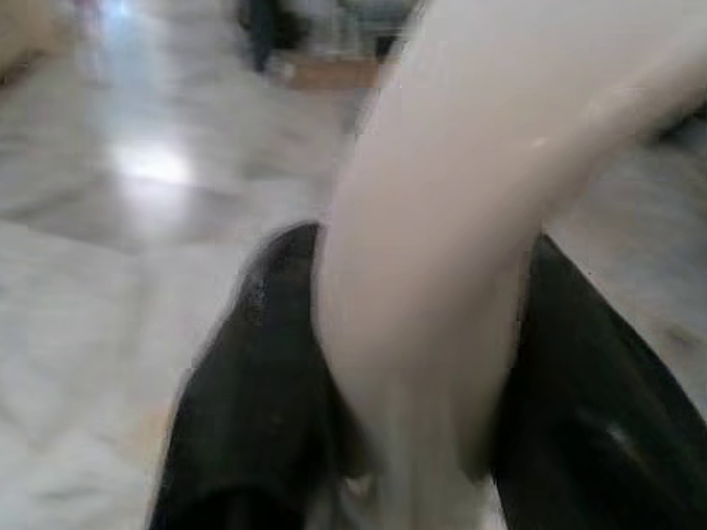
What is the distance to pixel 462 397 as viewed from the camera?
62mm

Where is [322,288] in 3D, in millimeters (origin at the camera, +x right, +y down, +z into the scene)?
(-3, 2, 62)

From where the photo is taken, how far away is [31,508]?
0.881 metres

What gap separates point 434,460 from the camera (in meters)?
0.068

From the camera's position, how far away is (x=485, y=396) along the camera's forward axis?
2.52 inches

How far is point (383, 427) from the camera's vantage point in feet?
0.207

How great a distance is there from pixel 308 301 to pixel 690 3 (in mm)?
48

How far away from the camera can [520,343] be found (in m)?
0.065

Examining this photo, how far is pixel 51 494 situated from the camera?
89.7 centimetres

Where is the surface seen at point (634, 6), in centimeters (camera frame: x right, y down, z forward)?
(2.8, -2.6, 6.0)

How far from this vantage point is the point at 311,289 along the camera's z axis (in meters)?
0.066

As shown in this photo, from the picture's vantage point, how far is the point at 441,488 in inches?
2.90

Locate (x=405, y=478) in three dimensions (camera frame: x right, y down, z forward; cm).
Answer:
(0.6, 2.4, 6.9)
